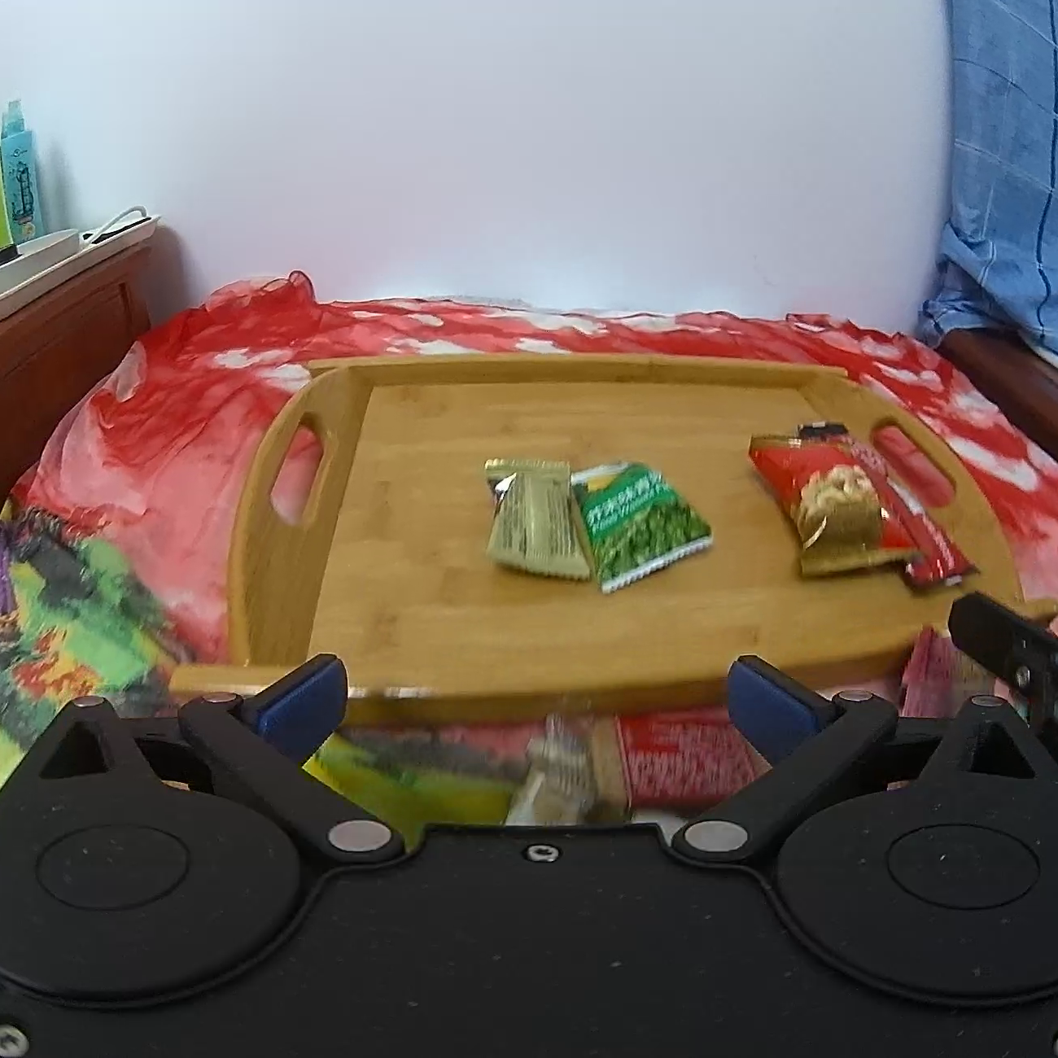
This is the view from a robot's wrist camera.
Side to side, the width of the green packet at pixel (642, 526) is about 4.4 centimeters.
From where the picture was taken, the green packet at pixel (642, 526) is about 24.3 centimeters away.
